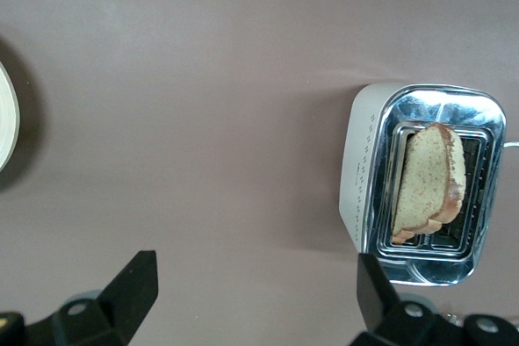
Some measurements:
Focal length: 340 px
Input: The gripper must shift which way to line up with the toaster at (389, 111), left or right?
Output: right
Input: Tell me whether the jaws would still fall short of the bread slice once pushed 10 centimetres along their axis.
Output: yes
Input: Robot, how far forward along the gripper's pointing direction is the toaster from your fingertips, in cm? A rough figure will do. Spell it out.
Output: twenty-three centimetres
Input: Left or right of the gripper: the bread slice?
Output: right
